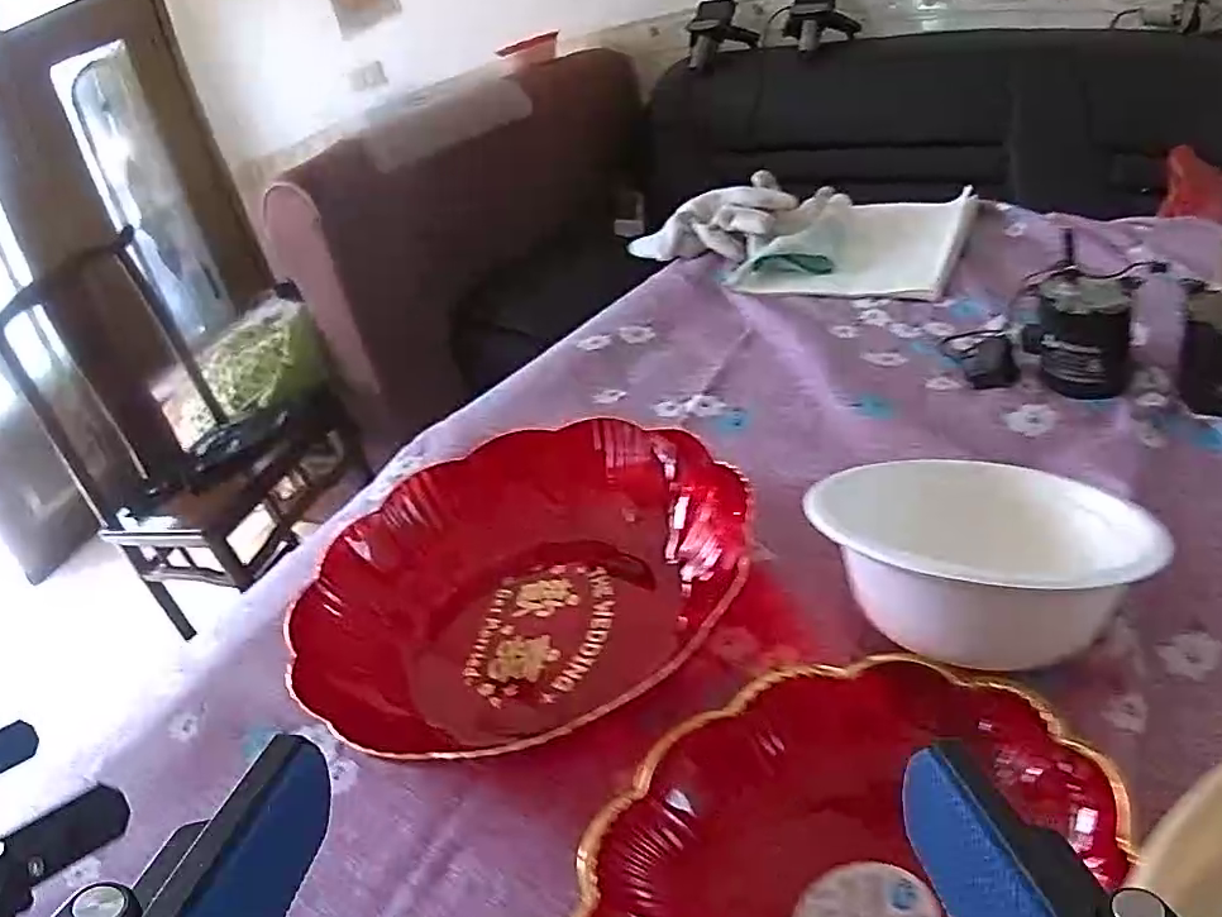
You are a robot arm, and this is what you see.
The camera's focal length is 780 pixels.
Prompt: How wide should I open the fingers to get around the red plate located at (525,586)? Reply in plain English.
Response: About 0.206 m.

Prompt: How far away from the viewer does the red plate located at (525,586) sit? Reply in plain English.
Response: Roughly 0.372 m.

